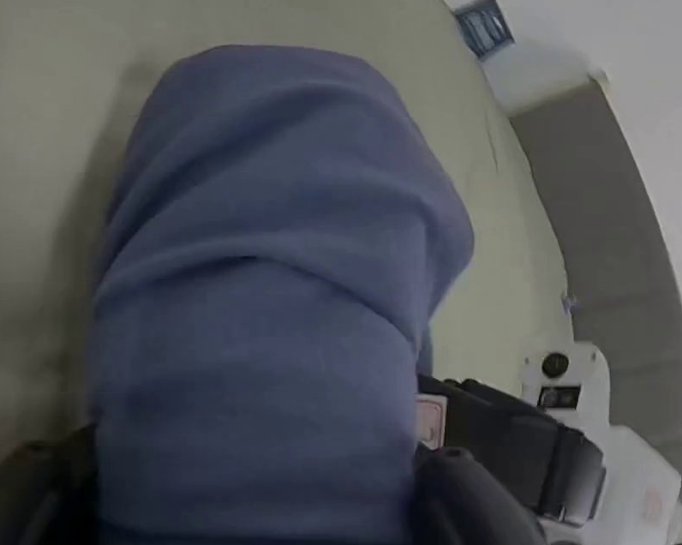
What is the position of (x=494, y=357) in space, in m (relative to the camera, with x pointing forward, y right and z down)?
(0.467, 0.153, 0.085)

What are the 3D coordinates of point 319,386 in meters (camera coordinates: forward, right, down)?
(0.114, -0.005, 0.027)

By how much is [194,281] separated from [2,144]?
0.193 feet

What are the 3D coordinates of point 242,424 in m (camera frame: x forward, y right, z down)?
(0.106, -0.021, 0.035)

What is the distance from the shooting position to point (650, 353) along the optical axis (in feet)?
3.053

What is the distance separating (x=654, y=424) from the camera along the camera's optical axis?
0.872 m

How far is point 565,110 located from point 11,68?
1435mm

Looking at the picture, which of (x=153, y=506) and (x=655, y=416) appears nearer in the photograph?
(x=153, y=506)

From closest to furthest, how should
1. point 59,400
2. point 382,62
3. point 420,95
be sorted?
point 59,400
point 382,62
point 420,95

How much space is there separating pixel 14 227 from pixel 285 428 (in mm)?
77

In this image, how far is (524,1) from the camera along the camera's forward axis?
1109mm

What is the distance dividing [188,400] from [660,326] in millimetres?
1121

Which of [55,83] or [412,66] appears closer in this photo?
[55,83]

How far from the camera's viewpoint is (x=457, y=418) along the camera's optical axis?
17.6cm

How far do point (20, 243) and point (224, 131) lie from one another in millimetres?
67

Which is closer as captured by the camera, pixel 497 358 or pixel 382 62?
pixel 382 62

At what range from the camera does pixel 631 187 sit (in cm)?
109.0

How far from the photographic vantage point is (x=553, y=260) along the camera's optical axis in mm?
1029

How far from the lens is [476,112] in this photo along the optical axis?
756 millimetres

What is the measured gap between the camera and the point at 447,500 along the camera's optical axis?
0.347 feet

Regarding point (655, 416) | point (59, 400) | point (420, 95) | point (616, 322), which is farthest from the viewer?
point (616, 322)

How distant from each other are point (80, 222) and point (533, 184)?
1.270 meters

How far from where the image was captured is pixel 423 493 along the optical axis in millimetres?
113
